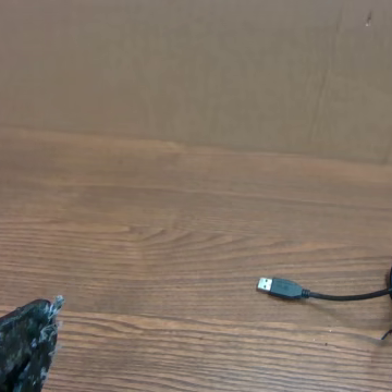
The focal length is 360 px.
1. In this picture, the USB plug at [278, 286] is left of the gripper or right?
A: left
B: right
B
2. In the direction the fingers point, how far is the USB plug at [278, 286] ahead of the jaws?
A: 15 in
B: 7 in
B
